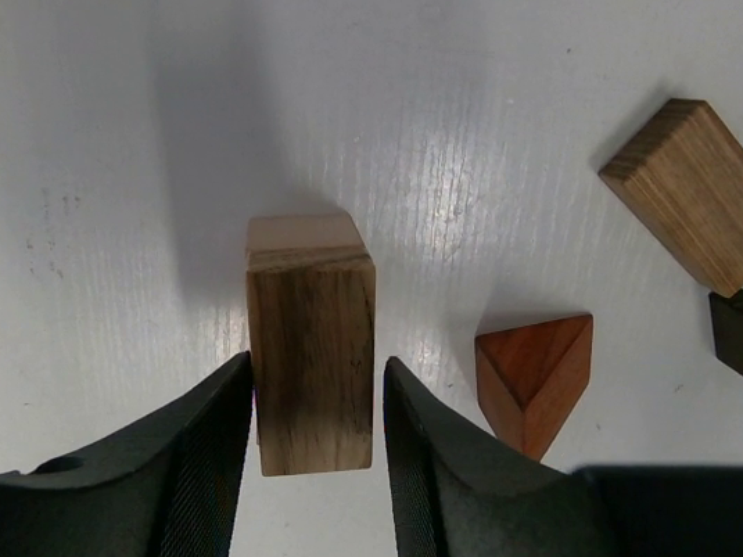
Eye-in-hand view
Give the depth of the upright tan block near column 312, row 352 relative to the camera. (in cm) 12.8 cm
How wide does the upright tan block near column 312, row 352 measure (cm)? 2.9 cm
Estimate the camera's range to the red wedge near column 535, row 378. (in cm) 15.8 cm
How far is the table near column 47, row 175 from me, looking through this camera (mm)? 147 mm
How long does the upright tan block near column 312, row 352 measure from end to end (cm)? 7.0 cm
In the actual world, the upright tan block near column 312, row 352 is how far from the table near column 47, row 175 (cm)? 8.9 cm
